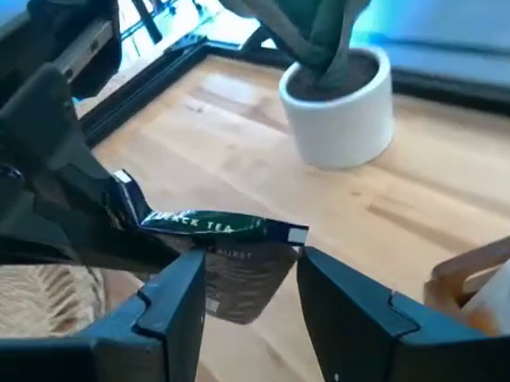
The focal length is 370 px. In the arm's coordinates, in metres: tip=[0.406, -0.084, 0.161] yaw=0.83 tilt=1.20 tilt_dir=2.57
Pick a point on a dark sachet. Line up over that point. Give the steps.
Dark sachet: at (233, 275)
Spot straight below the gripper: (259, 260)
Error right in the image ≈ -0.012 m
Error up in the image ≈ 0.004 m
Image right, in the arm's axes = (cos(yaw), sin(yaw)) = (cos(0.83), sin(0.83)) = (0.675, 0.738)
Image up, in the arm's axes = (-sin(yaw), cos(yaw)) = (-0.738, 0.675)
Move = error right × image right + error up × image up = -0.012 × (0.675, 0.738) + 0.004 × (-0.738, 0.675) = (-0.011, -0.006) m
New position = tip + move = (0.406, -0.084) + (-0.011, -0.006) = (0.395, -0.090) m
Distance to move = √((-0.011)² + (-0.006)²) = 0.013 m
Lined up already (within 0.02 m)? 0.013 < 0.02, so yes
